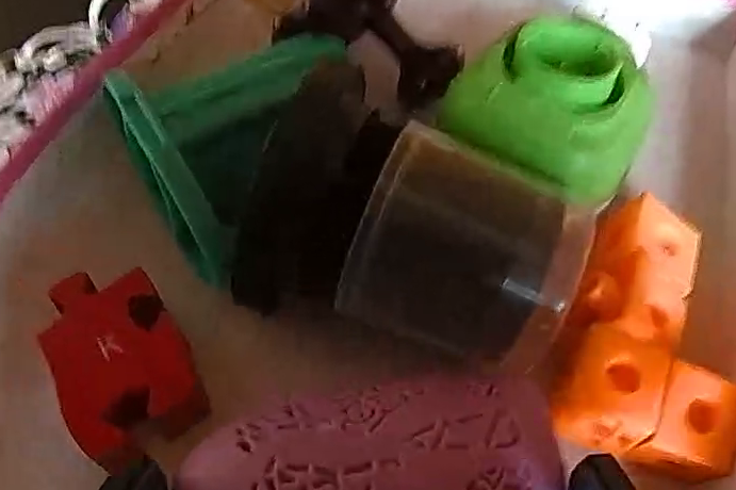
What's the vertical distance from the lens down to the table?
approx. 142 mm

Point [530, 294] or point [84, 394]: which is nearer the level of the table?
point [84, 394]

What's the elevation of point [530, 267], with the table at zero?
approx. 40 mm

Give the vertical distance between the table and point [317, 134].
approx. 53 mm

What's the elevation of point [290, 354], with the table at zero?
approx. 0 mm

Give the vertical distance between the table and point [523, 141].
approx. 33 mm

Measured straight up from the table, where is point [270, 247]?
approx. 39 mm

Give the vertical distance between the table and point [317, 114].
approx. 54 mm

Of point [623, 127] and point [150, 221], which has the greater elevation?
point [623, 127]

